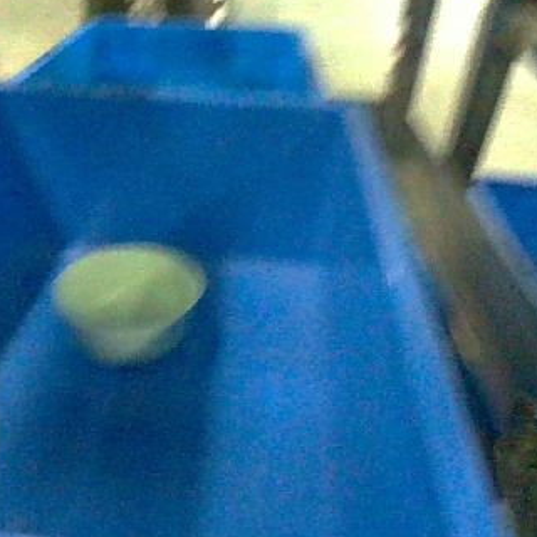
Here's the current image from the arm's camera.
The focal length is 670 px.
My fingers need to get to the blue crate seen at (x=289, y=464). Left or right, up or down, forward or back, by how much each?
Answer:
Approximately 5.9 cm right, 28.4 cm down and 25.3 cm forward.
